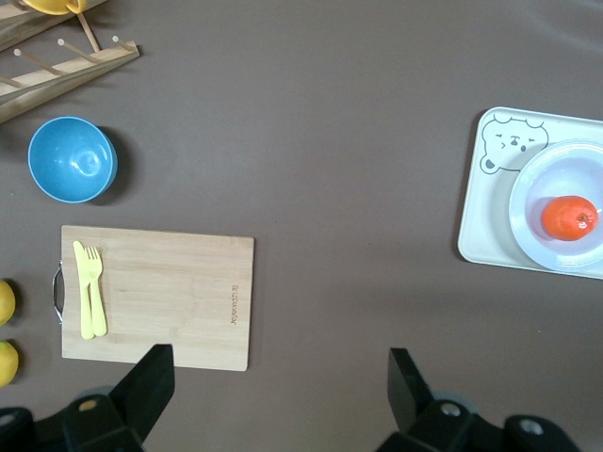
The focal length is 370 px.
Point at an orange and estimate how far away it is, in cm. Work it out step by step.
Position in the image: (570, 217)
Endpoints: (569, 196), (569, 240)
Apparent size = 240 − 196 = 44 px
Physical size ≈ 7.1 cm
Distance from the camera = focal length × physical size ÷ apparent size = 370 × 7.1 ÷ 44 = 59.7 cm
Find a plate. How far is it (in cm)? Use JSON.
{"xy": [566, 169], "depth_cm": 62.0}
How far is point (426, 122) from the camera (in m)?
0.617
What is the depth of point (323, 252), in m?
0.637
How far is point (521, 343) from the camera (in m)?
0.650
